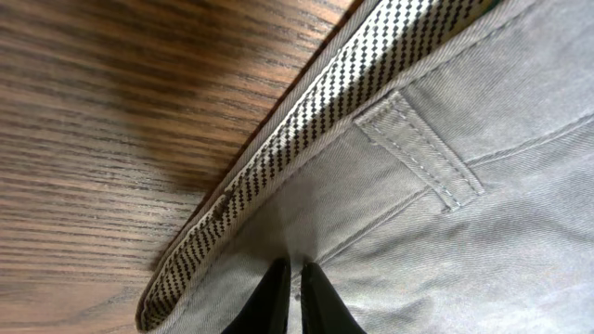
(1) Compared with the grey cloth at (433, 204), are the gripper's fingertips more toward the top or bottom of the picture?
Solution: Bottom
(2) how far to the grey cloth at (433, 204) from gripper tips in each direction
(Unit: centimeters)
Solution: Right: 4.1 centimetres; up: 2.3 centimetres; forward: 0.4 centimetres
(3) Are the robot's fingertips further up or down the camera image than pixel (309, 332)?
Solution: Up
